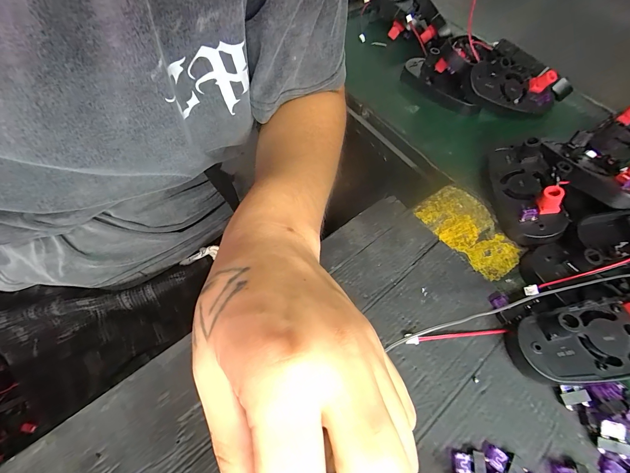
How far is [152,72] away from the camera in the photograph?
174mm

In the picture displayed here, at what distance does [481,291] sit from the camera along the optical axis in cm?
23.8

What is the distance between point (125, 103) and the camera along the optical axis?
0.18m

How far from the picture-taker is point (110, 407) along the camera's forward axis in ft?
0.60

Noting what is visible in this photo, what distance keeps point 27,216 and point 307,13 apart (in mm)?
292

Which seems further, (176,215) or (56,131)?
(176,215)

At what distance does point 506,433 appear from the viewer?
0.619ft

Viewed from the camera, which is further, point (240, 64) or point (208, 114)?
point (208, 114)

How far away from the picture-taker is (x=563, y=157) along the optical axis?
28.5 cm

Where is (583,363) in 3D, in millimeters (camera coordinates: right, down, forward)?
(177, 83, 192)

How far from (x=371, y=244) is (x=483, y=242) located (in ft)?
0.35

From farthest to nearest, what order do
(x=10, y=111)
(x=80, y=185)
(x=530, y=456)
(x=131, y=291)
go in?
(x=131, y=291), (x=80, y=185), (x=530, y=456), (x=10, y=111)

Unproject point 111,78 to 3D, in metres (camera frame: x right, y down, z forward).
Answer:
(-0.120, -0.094, 0.173)

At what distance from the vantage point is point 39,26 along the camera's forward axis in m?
0.14

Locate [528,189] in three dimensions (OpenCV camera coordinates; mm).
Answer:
(200, -43, 272)

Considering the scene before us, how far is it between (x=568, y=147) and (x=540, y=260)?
0.16 meters

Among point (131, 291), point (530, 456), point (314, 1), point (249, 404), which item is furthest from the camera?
point (131, 291)

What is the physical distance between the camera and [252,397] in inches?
3.74

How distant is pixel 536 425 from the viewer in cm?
19.2

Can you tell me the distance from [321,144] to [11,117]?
0.636ft

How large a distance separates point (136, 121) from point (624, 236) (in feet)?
1.27

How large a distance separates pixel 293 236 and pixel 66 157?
16.3cm

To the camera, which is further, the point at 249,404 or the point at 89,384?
the point at 89,384
